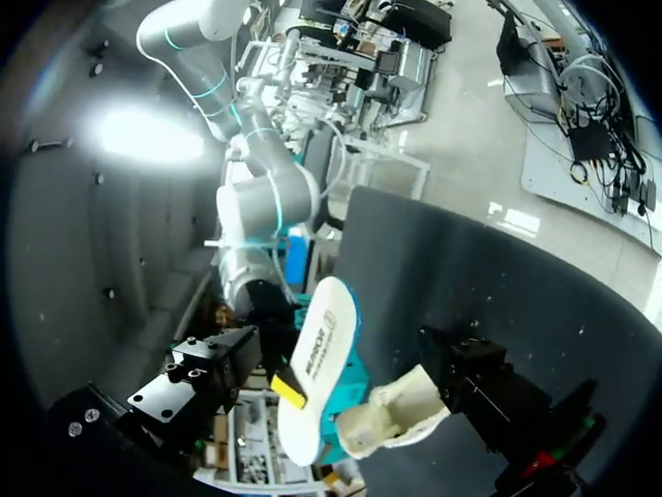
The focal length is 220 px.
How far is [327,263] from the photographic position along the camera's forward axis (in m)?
1.958

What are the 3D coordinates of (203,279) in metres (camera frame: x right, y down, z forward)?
(-3.221, 0.590, 4.527)

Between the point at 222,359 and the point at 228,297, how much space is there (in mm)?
261

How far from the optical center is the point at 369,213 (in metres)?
0.554

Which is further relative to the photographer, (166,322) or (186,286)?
(186,286)

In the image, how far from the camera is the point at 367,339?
0.486 meters

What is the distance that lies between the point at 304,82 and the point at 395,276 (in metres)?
3.882

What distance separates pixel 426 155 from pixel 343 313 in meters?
1.634

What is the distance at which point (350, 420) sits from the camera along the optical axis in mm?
239

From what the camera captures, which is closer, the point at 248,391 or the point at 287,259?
the point at 287,259

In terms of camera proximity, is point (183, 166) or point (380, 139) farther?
point (183, 166)

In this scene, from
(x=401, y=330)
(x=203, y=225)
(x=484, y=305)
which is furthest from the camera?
(x=203, y=225)

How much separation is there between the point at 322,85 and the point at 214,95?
12.393ft

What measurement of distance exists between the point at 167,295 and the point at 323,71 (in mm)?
4894

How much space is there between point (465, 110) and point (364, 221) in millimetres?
1205

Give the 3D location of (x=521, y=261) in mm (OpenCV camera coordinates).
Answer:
(196, 7, 171)

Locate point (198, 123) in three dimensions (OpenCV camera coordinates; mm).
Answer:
(-2853, -2675, 3202)

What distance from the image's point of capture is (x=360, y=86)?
1.723m

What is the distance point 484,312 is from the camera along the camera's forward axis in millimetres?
211

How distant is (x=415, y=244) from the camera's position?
0.364m

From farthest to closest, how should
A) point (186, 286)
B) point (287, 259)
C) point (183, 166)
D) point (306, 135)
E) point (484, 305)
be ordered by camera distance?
point (186, 286), point (183, 166), point (306, 135), point (287, 259), point (484, 305)

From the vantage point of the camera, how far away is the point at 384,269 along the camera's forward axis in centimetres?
45.6

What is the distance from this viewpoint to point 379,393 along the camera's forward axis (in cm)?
23.7
